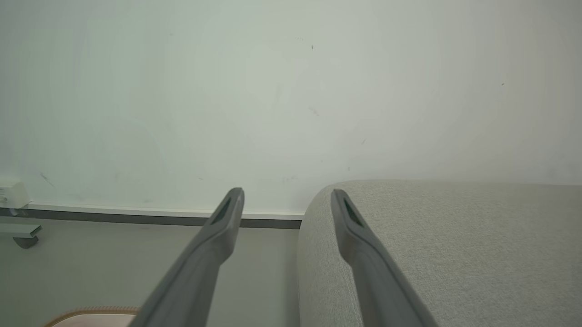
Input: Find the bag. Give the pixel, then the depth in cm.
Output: I don't see any bag in this image.
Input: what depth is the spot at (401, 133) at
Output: It's roughly 67.4 cm from the lens.
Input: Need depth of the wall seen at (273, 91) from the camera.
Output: Around 61.4 cm.
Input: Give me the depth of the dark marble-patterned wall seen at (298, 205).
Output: I can't see the dark marble-patterned wall here.
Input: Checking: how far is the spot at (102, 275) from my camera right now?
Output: Maybe 62.1 cm.
